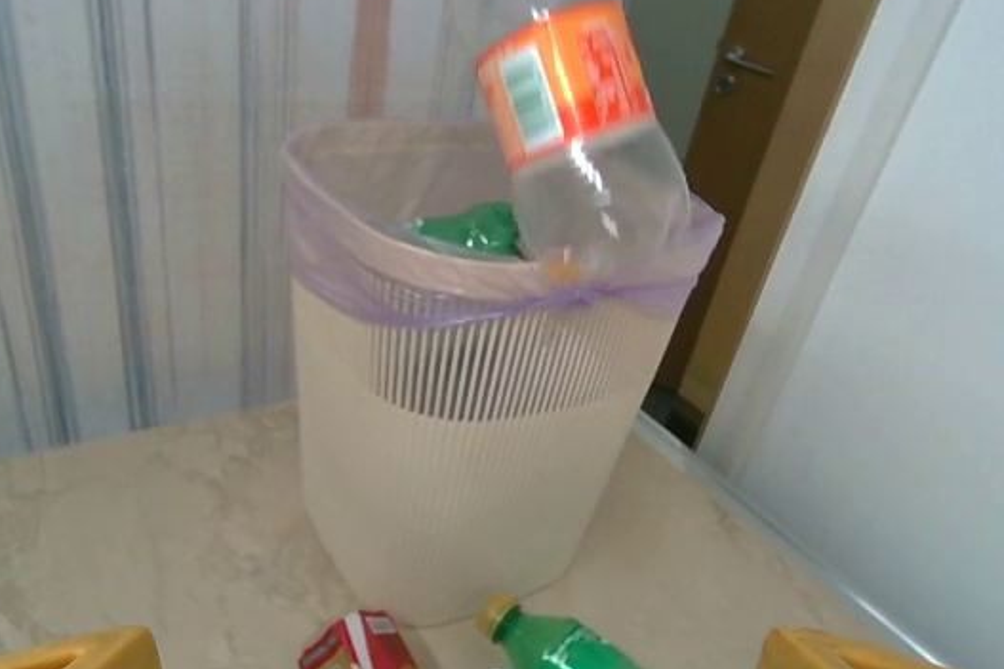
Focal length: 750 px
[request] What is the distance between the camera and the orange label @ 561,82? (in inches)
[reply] roughly 9.8 inches
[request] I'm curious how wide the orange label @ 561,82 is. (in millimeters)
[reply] roughly 53 millimeters
